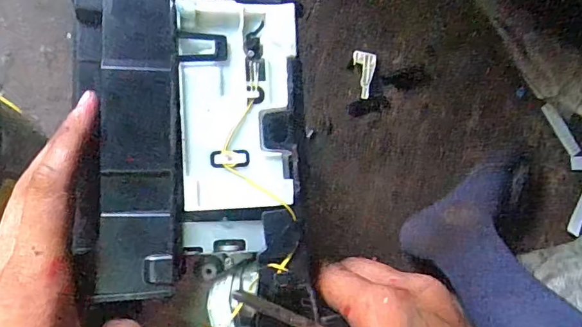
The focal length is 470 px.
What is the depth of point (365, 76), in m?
0.717
